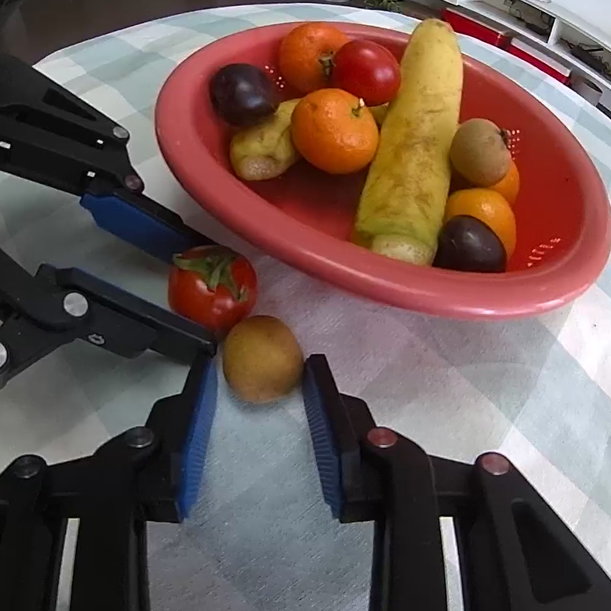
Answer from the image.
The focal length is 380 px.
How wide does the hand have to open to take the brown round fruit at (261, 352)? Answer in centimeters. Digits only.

2.5

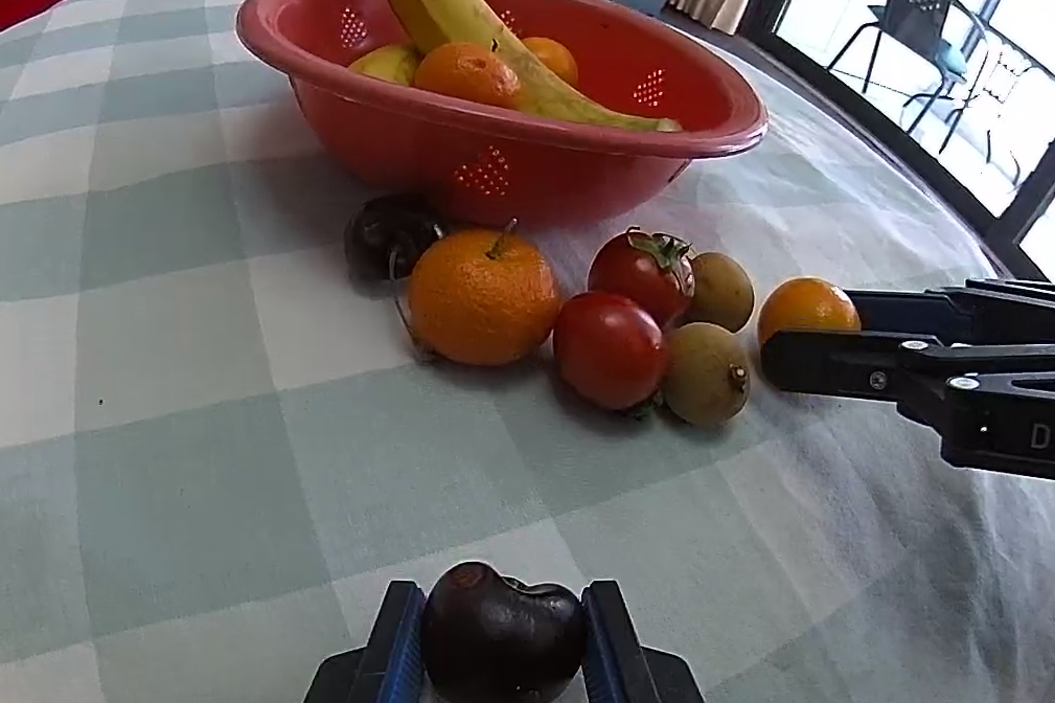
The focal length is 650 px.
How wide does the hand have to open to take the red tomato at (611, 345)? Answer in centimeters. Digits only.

3.1

